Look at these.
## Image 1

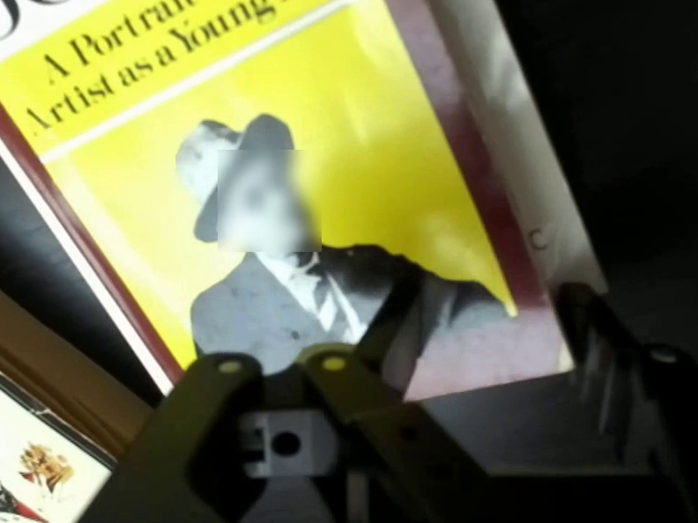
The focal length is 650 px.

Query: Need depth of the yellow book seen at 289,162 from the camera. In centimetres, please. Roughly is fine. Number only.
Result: 15
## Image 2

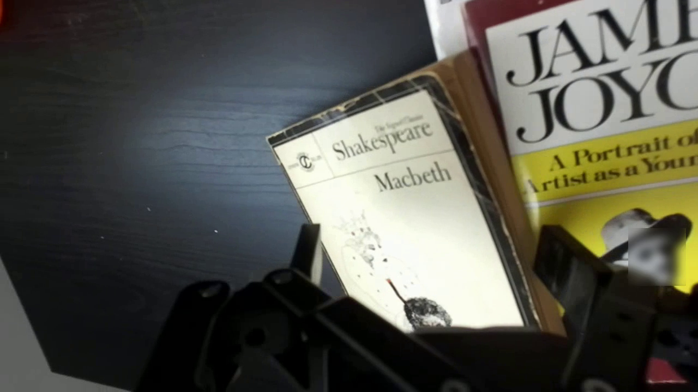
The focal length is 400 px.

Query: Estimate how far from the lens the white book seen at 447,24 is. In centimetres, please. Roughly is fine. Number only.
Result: 17
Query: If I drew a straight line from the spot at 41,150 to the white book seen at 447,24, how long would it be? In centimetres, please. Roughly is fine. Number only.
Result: 27
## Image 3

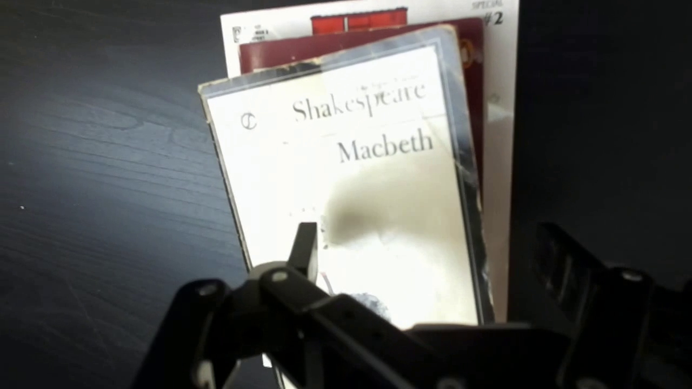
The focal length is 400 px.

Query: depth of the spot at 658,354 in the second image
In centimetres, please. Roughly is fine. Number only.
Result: 12
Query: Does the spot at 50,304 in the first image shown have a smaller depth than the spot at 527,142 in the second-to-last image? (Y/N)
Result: N
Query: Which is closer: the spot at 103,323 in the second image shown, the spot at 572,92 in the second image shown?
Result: spot at 572,92 in the second image shown
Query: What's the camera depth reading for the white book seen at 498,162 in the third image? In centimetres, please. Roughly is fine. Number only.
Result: 18
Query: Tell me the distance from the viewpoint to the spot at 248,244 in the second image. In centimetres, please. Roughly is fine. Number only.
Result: 25
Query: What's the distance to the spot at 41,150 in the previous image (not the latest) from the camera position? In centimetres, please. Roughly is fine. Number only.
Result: 27
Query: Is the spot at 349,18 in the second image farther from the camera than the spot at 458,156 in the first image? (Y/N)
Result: Y
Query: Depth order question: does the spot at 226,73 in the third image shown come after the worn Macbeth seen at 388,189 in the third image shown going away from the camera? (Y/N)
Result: Y
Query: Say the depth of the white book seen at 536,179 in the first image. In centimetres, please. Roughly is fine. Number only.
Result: 15
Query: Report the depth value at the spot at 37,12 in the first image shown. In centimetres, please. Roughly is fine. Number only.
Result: 14
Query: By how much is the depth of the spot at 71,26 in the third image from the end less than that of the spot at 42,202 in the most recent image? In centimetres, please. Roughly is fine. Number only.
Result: 10
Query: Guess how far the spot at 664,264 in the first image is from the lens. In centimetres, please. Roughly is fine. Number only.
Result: 17
